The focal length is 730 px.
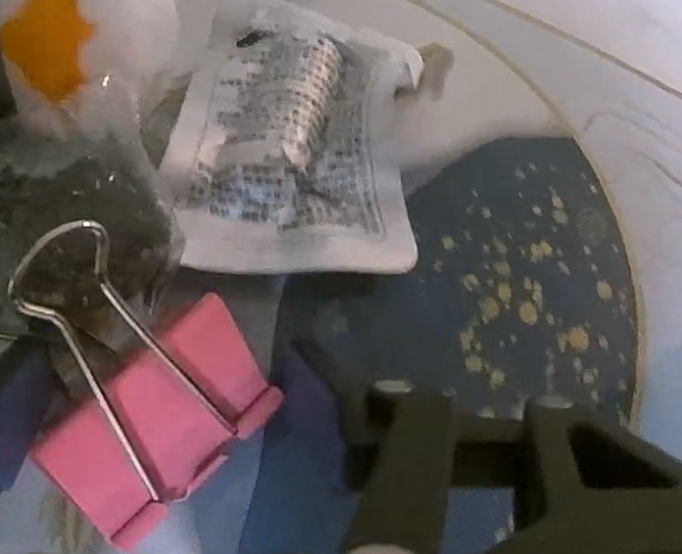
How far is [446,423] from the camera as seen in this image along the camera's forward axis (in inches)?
3.59

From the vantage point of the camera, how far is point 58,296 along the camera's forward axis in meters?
0.131

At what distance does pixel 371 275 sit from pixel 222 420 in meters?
0.072

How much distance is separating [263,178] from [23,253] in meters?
0.073

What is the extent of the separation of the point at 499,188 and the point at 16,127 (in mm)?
141

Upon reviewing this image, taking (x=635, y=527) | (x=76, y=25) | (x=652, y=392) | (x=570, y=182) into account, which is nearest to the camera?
(x=635, y=527)

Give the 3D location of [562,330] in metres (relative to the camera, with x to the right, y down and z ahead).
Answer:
(0.064, 0.016, 0.201)

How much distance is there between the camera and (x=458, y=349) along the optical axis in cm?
19.1

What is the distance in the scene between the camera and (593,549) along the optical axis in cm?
6.3

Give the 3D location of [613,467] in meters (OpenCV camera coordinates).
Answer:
(0.034, 0.023, 0.083)

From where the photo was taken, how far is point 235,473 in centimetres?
16.2

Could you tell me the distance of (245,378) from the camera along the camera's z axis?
0.143 m

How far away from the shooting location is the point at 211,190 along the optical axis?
186 mm

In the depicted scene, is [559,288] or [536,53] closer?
[559,288]

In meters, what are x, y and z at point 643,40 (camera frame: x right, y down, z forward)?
(0.133, -0.093, 0.280)

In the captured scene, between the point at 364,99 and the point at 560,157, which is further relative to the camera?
the point at 560,157

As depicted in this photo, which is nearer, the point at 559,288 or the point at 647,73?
the point at 559,288

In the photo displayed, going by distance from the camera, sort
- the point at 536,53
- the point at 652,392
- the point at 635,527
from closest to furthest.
1. the point at 635,527
2. the point at 652,392
3. the point at 536,53

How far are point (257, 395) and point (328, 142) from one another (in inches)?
3.15

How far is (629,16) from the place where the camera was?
28.7 cm

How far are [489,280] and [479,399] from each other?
36 millimetres

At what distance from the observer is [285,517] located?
0.160 m

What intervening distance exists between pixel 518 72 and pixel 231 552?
187 mm
